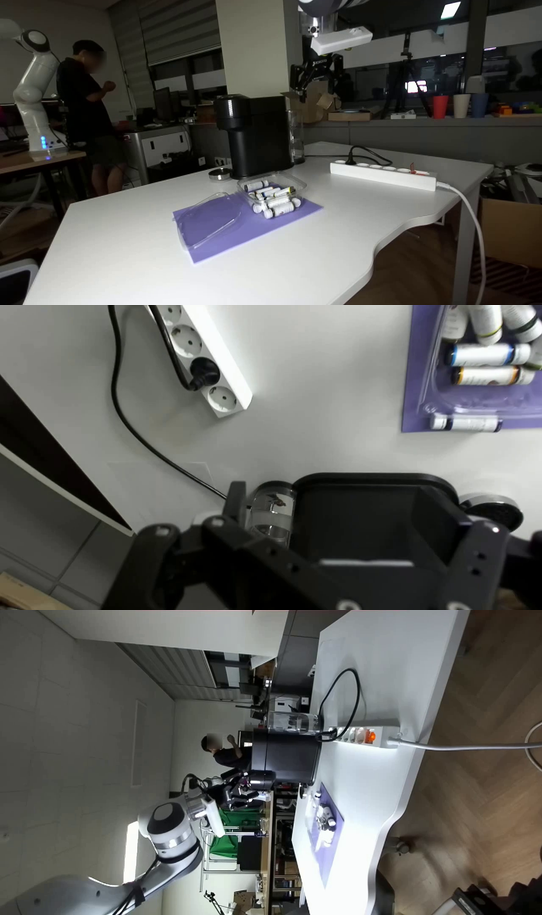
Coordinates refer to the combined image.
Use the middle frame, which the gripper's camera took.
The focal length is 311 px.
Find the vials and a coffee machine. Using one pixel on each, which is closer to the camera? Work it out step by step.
Vials: pixel (482, 354), depth ~ 33.3 cm
Coffee machine: pixel (355, 512), depth ~ 47.7 cm
Depths: 33.3 < 47.7
Answer: vials
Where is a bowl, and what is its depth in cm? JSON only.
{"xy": [486, 405], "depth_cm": 39.4}
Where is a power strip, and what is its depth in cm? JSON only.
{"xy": [226, 360], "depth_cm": 40.0}
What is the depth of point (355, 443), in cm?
47.2
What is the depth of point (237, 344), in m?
0.401
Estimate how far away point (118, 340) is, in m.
0.420
